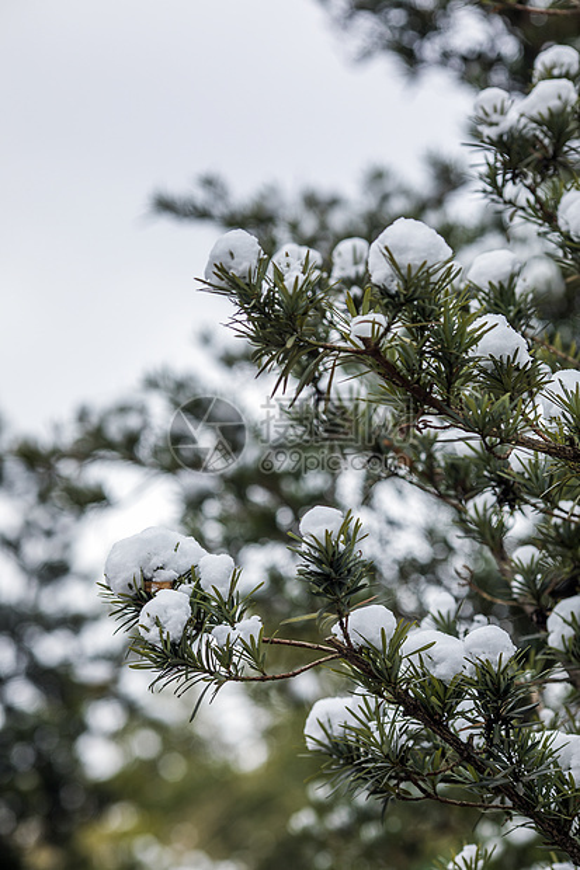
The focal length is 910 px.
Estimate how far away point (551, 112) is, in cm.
80.7
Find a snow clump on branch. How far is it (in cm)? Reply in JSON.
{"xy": [150, 559], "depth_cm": 60.4}
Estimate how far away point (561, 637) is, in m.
0.71
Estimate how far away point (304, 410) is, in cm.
86.0
